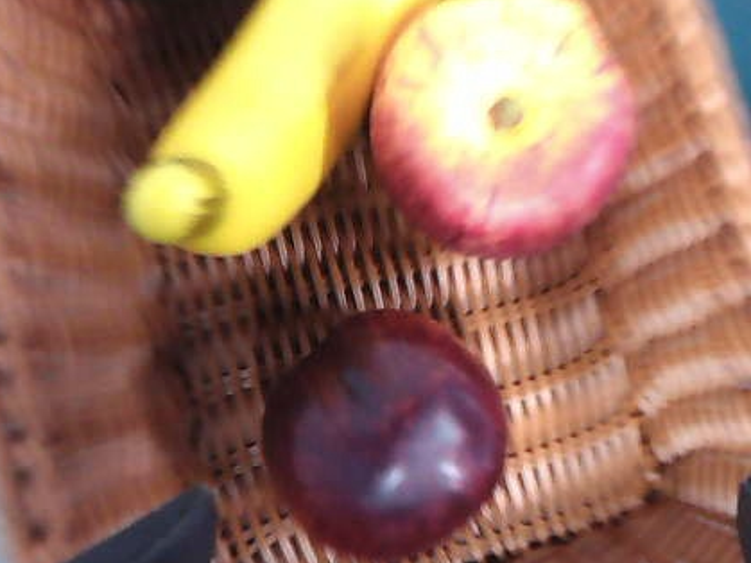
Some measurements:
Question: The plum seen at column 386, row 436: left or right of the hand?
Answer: left

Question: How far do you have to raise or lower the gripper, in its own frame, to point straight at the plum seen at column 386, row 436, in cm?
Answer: down 2.0 cm

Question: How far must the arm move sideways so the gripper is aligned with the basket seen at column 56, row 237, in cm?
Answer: left 10.4 cm

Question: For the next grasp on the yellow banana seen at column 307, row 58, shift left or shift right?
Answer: left

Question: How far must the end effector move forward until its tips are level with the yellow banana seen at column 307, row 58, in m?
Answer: 0.110 m

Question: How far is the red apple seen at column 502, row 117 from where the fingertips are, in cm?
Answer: 10.6 cm

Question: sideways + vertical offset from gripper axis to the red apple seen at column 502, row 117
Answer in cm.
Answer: right 0.5 cm; up 4.6 cm

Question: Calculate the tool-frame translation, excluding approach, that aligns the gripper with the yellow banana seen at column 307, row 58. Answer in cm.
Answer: left 4.4 cm; up 5.8 cm

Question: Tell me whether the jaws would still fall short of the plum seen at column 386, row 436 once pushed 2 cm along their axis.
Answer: yes

